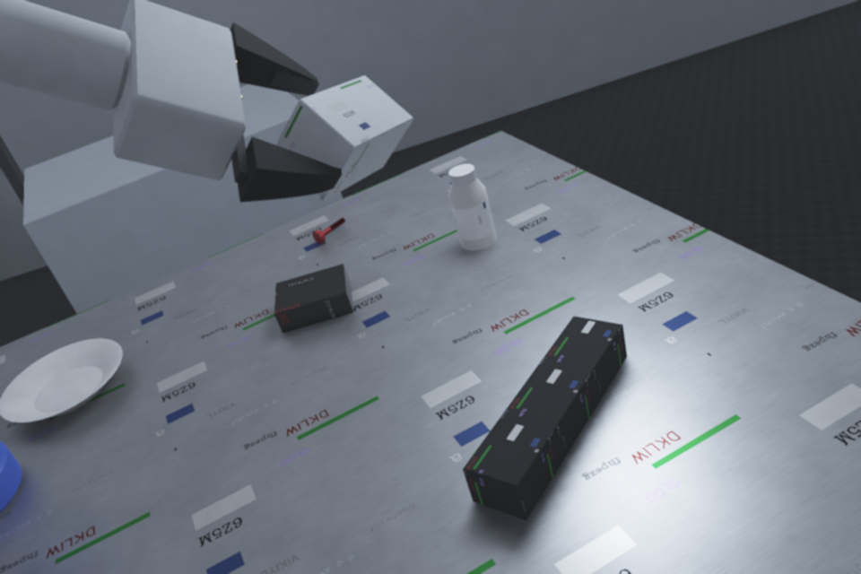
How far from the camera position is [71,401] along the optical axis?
857mm

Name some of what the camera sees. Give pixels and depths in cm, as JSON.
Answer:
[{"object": "bolt", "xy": [321, 235], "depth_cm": 102.4}]

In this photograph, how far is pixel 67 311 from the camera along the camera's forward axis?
307.1cm

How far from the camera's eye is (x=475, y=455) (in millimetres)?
591

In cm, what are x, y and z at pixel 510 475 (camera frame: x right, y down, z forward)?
(5.9, 13.9, 56.5)

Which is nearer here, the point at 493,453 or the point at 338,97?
the point at 338,97

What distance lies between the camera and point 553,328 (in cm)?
76.0

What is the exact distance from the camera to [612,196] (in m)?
0.948

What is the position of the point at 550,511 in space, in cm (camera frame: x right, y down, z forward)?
(9.0, 16.9, 57.8)

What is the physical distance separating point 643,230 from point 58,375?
2.303ft

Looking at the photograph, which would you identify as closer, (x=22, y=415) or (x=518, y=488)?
(x=518, y=488)

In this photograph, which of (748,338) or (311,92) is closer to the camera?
(311,92)

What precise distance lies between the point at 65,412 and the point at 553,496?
0.555 metres

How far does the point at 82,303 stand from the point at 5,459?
5.032 ft

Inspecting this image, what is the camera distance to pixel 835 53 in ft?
10.901

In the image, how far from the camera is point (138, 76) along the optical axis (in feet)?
1.308

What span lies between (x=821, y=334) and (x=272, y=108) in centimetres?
193.5

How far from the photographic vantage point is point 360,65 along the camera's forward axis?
11.111 ft
